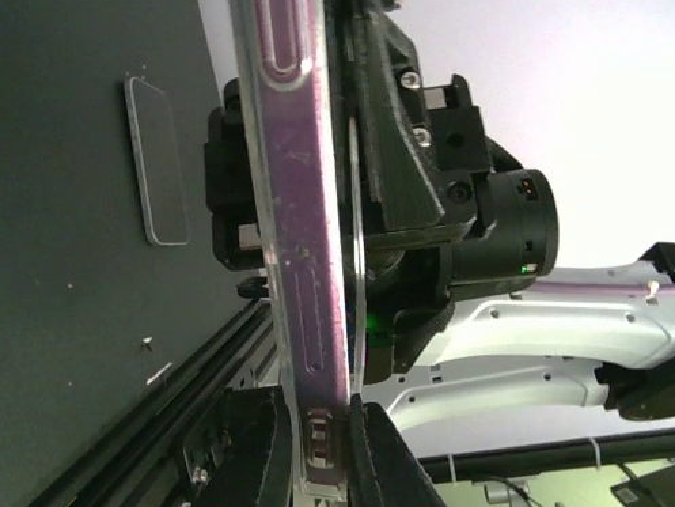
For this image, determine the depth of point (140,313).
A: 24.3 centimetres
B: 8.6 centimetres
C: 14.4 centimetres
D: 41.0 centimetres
D

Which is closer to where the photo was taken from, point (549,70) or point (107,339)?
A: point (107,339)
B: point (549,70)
A

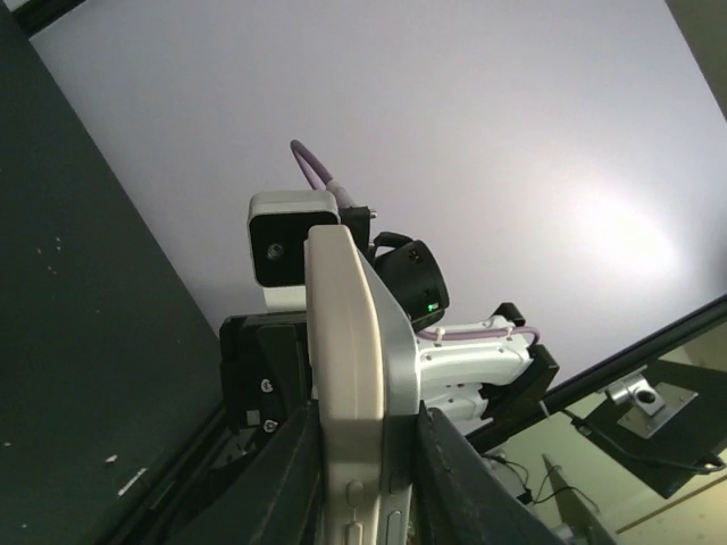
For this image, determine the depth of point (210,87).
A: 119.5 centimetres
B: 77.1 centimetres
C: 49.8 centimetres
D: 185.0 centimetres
B

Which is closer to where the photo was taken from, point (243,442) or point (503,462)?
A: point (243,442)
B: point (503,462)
A

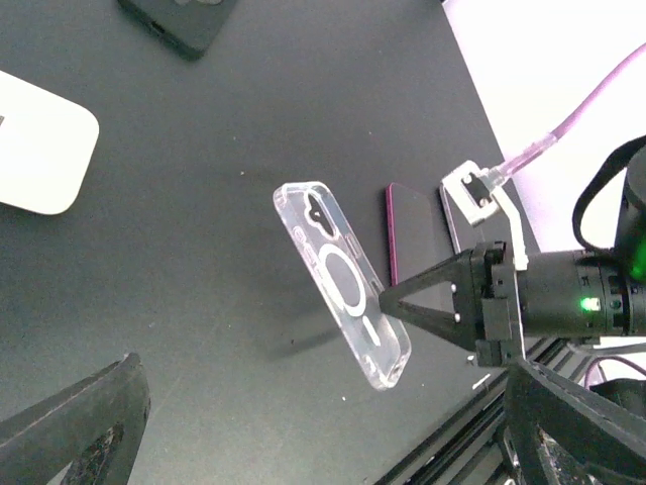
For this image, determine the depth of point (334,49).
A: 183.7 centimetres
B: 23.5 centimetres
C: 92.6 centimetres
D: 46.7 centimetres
D

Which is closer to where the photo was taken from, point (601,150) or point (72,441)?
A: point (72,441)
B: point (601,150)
A

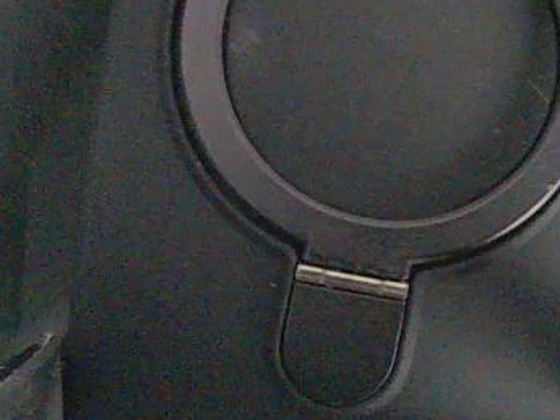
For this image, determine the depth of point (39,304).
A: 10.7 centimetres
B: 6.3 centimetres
A

